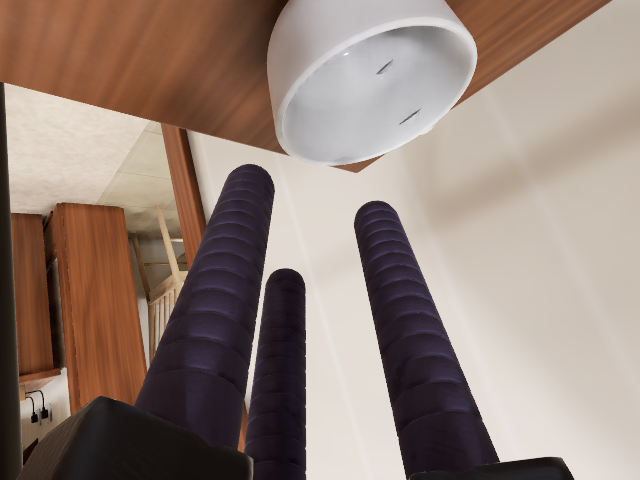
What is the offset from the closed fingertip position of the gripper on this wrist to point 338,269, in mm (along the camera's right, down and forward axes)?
(34, 50, 385)

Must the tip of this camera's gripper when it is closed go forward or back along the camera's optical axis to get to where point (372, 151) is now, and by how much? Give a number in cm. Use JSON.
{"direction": "forward", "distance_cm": 5.2}

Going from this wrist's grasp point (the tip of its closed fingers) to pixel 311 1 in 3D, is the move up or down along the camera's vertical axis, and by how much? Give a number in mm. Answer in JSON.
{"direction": "up", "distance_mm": 78}

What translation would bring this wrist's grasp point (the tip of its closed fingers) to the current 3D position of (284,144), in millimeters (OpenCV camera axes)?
(-10, -37, 17)

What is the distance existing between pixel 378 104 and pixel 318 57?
0.085m

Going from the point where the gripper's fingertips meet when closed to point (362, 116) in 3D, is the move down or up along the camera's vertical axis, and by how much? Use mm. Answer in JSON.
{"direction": "up", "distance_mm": 62}

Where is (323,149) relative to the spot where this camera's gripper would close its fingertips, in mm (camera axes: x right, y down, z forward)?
(8, -42, 46)

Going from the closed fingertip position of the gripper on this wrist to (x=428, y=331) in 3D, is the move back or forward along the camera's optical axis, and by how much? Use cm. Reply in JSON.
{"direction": "back", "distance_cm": 6.1}

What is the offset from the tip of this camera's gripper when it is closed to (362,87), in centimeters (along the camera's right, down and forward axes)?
(3.0, -7.8, 5.5)

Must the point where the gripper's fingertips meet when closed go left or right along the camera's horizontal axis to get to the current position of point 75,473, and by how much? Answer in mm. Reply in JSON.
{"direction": "left", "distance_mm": 18}

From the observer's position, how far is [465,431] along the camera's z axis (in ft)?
0.202

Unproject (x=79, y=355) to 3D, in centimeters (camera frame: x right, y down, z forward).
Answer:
(-98.1, 47.1, 144.1)

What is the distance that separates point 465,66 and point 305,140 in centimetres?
7.9

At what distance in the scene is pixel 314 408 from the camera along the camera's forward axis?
1.820 ft

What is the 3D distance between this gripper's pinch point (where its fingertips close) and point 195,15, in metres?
0.106

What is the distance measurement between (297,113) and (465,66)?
0.080 meters

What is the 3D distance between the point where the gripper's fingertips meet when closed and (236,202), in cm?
4.7

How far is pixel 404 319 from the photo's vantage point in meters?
0.083

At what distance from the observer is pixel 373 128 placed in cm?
19.4

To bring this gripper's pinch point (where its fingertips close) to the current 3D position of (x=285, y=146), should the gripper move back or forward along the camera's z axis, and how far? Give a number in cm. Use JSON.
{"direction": "forward", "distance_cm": 1.9}
